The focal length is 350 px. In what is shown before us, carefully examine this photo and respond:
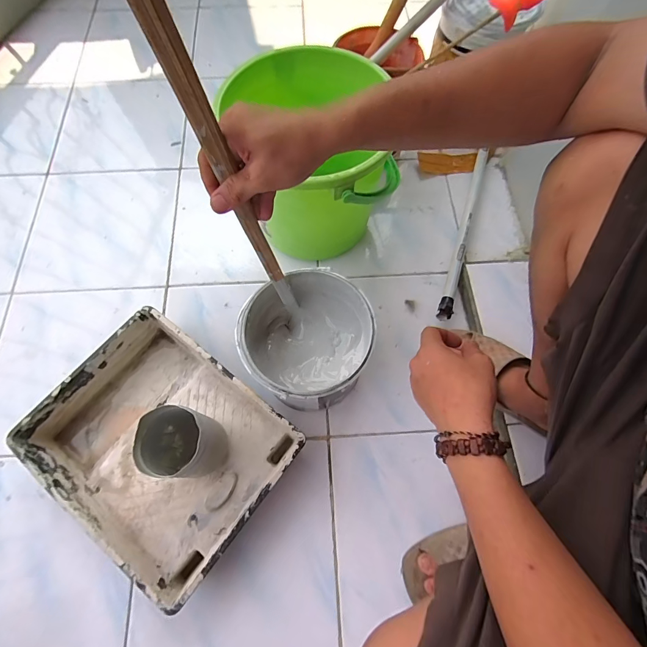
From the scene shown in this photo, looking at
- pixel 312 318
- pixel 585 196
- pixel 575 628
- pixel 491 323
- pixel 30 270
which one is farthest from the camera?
pixel 30 270

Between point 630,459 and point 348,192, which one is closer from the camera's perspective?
point 630,459

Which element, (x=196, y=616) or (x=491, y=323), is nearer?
(x=196, y=616)

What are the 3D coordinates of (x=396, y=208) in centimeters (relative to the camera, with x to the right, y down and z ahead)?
(15.6, -24.6, 74.0)

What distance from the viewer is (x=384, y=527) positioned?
1.760 feet

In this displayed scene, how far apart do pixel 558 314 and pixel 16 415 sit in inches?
32.97

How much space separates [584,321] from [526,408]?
0.265 m

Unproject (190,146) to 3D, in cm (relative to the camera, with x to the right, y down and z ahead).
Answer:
(-33.1, -44.0, 86.0)

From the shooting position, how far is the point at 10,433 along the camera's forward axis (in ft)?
1.703

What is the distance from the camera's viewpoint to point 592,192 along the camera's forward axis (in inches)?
10.33

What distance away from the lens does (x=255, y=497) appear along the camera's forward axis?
50.8 cm

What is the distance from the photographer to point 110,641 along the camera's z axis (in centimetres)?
49.2

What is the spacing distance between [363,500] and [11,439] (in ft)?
1.780

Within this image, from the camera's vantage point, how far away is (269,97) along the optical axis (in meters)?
0.606

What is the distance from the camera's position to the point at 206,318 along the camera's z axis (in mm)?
658

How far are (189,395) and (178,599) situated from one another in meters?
0.278

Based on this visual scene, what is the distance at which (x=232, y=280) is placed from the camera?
0.687 meters

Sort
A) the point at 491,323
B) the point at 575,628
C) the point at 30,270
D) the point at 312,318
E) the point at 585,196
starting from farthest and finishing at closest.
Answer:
1. the point at 30,270
2. the point at 491,323
3. the point at 312,318
4. the point at 585,196
5. the point at 575,628

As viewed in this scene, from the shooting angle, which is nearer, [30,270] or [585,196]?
[585,196]

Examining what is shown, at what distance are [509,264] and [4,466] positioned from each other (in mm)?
964

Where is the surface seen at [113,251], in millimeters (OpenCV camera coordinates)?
(-438, -149, 722)

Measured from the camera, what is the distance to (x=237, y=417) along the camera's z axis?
562 millimetres

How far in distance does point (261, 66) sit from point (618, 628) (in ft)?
2.482
